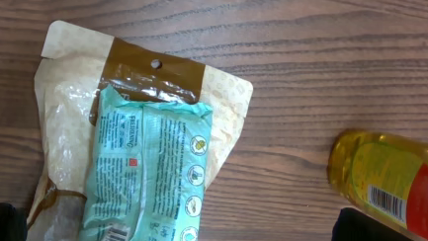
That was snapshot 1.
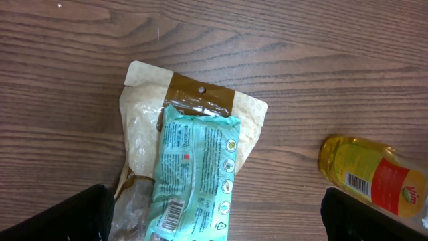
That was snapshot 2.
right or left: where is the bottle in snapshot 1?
right

